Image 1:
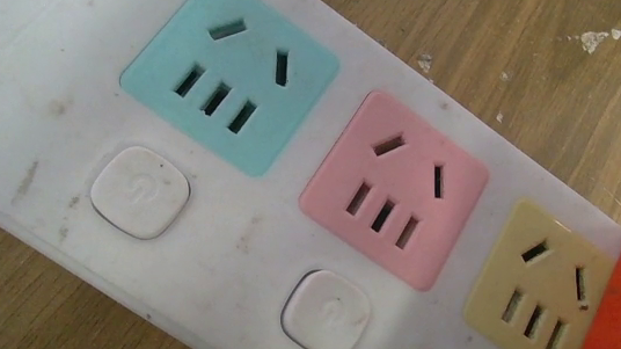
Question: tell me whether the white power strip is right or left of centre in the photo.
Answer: Left

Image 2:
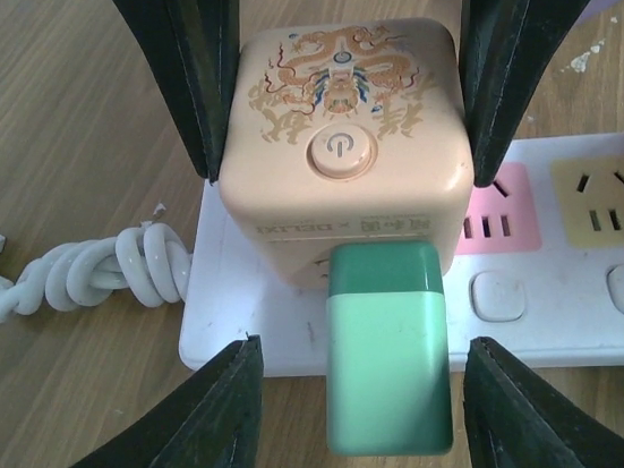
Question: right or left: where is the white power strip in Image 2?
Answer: Right

